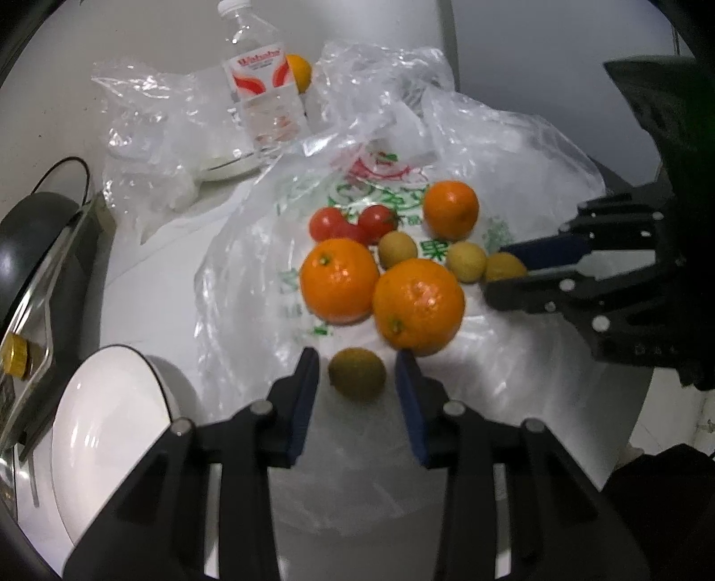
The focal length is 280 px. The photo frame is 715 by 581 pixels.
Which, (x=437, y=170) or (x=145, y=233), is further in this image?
(x=145, y=233)

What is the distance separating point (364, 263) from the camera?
0.141 m

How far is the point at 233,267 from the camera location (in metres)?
0.148

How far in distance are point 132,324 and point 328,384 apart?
0.200 m

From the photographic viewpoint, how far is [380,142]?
0.202 meters

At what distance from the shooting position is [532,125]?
0.601 ft

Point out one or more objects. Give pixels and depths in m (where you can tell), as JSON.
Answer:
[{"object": "printed plastic bag", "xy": [349, 188], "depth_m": 0.220}, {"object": "white bowl", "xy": [112, 425]}]

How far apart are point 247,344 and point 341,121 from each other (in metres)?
0.189

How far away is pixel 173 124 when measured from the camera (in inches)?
7.10

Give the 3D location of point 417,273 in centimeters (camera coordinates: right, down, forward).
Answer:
(2.8, -0.7, 12.0)

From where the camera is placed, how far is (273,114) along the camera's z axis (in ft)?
0.703

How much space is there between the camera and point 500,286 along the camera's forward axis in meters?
0.128

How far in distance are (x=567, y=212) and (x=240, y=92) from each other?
0.980 ft

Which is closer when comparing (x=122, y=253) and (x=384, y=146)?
(x=384, y=146)

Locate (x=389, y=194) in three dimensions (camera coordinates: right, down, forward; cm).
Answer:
(2.9, -7.9, 22.0)

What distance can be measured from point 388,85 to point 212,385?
0.279m

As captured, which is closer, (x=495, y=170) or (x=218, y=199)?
(x=495, y=170)

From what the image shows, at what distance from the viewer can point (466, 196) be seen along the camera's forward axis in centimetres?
16.3
